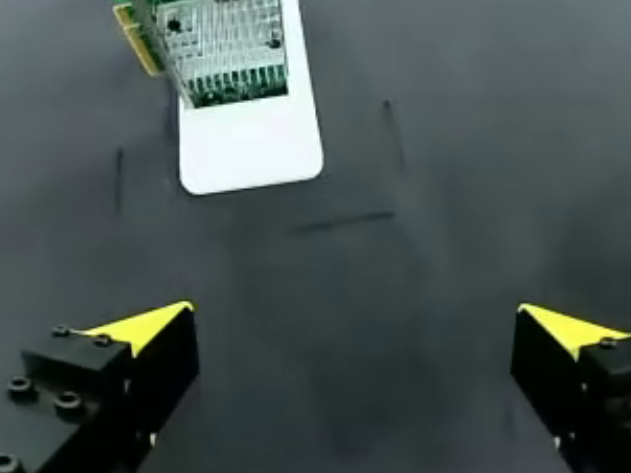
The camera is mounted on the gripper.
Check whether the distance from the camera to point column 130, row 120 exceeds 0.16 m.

Yes

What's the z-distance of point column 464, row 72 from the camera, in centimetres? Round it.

Roughly 25 cm

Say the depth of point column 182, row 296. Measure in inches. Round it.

Roughly 9 in

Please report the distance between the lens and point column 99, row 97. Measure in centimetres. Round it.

Roughly 25 cm

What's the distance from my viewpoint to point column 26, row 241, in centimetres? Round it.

Roughly 23 cm

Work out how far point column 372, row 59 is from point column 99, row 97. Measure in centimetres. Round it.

Roughly 18 cm

